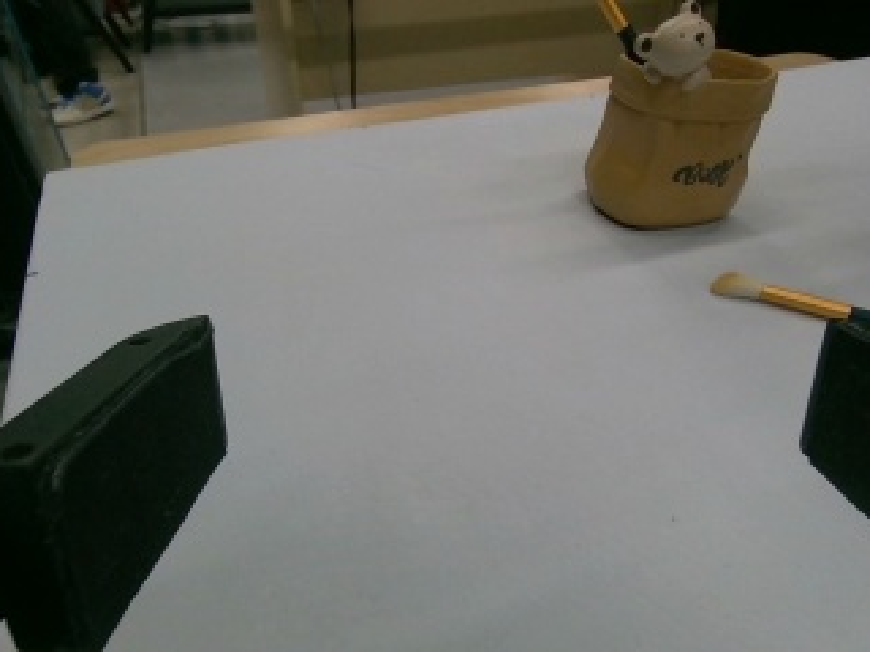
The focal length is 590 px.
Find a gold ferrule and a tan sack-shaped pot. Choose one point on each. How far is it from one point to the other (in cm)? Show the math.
Gold ferrule: pixel (816, 305), depth ≈ 25.7 cm
Tan sack-shaped pot: pixel (664, 169), depth ≈ 29.4 cm
Offset across the image ≈ 8.8 cm
Depth offset = 29.4 - 25.7 = 3.7 cm
Straight-line distance = sqrt(offset across the image^2 + depth offset^2) = sqrt(8.8^2 + 3.7^2) = 9.5 cm
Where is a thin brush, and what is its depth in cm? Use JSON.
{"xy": [738, 286], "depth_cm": 26.8}
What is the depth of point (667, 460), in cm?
19.7
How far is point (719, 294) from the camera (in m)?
0.271
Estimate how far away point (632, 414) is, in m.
0.213
